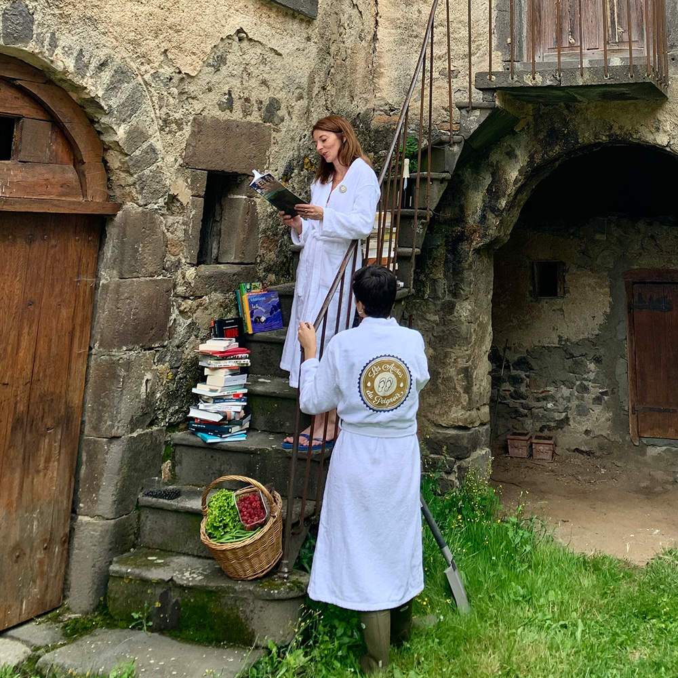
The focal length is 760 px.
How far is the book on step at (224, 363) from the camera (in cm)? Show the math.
Opposite edges: (198, 364), (250, 363)
Actual span ≈ 29.4 cm
Span in the image = √((250 − 198)² + (364 − 363)²) = 52 px
Depth = focal length × actual span ÷ span in the image = 760 × 29.4 ÷ 52 = 429.7 cm
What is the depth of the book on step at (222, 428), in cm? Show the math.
Opposite edges: (188, 427), (247, 428)
Actual span ≈ 33.1 cm
Span in the image = √((247 − 188)² + (428 − 427)²) = 59 px
Depth = focal length × actual span ÷ span in the image = 760 × 33.1 ÷ 59 = 426.4 cm
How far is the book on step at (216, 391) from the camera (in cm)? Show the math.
Opposite edges: (191, 389), (247, 392)
Actual span ≈ 31.6 cm
Span in the image = √((247 − 191)² + (392 − 389)²) = 56 px
Depth = focal length × actual span ÷ span in the image = 760 × 31.6 ÷ 56 = 428.9 cm
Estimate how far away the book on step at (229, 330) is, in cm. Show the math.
Opposite edges: (211, 329), (243, 329)
Actual span ≈ 19.6 cm
Span in the image = 243 − 211 = 32 px
Depth = focal length × actual span ÷ span in the image = 760 × 19.6 ÷ 32 = 465.5 cm
